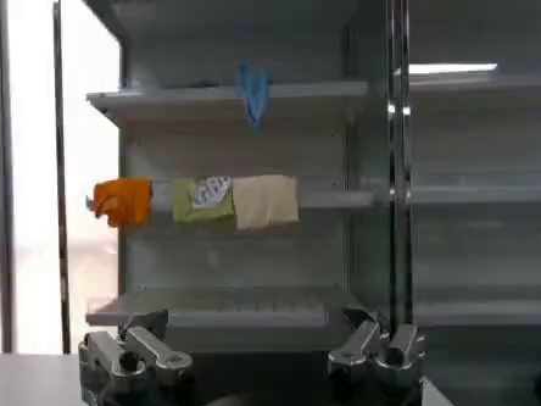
### Set the gripper width for the cloth near (265, 194): how wide is it?
It's about 0.2 metres across.

